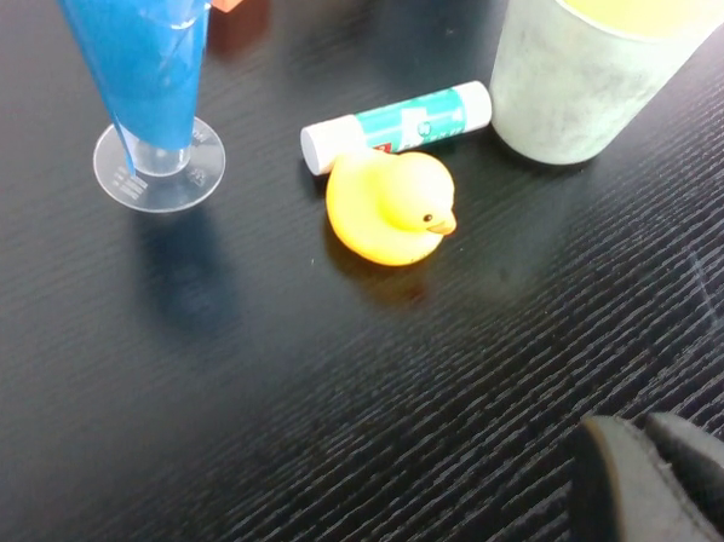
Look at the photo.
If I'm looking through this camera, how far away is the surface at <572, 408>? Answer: 27.0 cm
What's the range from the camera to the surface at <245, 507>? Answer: 23.4 cm
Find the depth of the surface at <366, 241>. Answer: 28.1 cm
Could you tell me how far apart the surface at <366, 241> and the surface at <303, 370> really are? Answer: 5.6 cm
